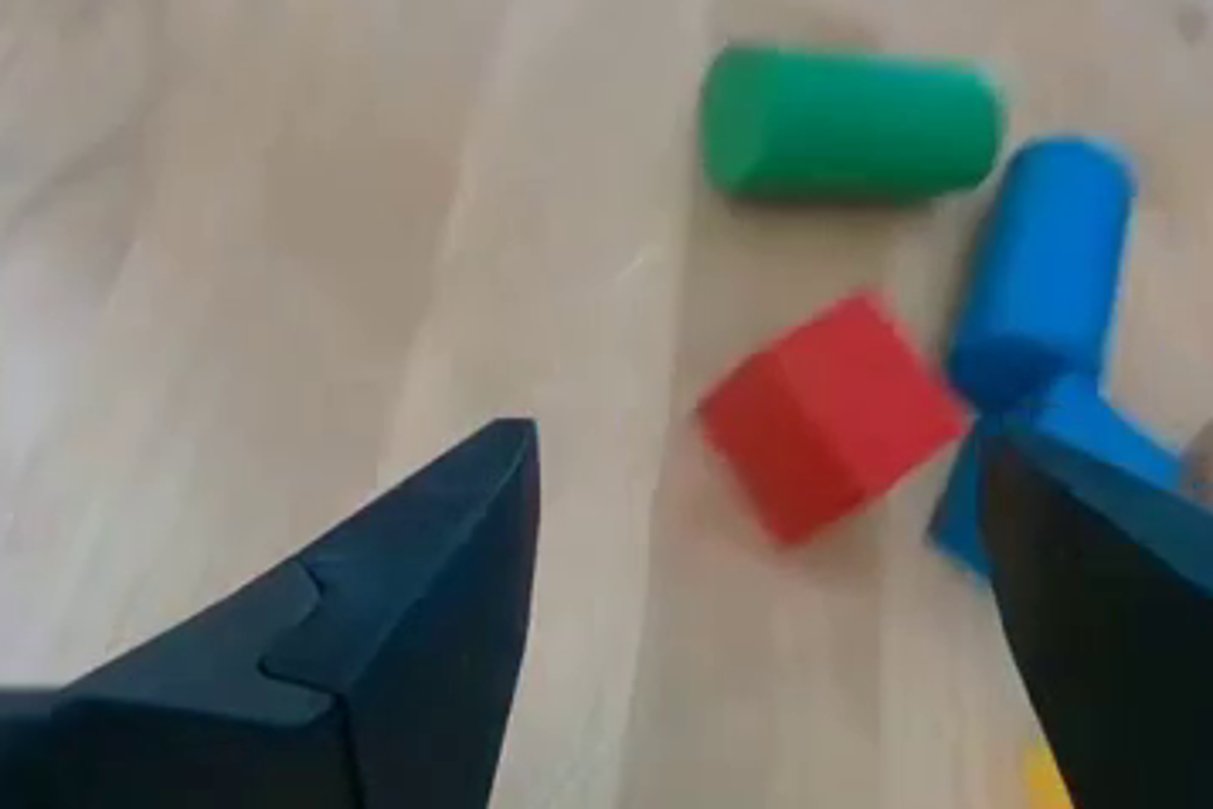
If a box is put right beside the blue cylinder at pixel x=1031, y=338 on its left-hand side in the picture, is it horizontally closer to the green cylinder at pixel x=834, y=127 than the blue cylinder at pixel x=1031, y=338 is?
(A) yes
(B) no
(A) yes
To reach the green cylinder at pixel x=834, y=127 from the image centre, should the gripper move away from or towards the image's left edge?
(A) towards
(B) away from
(B) away from
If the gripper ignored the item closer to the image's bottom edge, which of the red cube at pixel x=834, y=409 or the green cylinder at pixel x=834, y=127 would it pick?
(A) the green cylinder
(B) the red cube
(A) the green cylinder
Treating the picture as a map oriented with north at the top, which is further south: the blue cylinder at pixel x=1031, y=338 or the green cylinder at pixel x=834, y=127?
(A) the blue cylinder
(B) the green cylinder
(A) the blue cylinder
